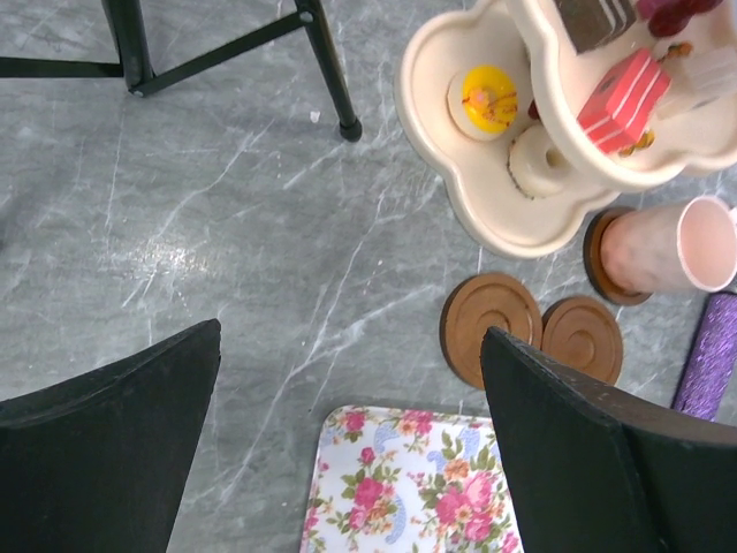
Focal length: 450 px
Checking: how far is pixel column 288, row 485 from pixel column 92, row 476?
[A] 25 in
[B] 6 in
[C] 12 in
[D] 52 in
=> [C]
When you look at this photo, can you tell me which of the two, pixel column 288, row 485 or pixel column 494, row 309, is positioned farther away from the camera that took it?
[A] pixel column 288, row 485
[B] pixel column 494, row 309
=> [B]
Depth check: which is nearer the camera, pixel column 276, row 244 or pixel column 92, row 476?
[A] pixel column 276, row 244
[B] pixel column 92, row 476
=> [B]
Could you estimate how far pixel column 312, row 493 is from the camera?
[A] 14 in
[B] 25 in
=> [A]
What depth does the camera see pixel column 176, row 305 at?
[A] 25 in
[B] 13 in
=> [B]
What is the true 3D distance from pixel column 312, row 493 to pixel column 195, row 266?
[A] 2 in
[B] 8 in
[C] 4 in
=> [B]
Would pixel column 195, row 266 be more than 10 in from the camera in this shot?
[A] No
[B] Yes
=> [B]
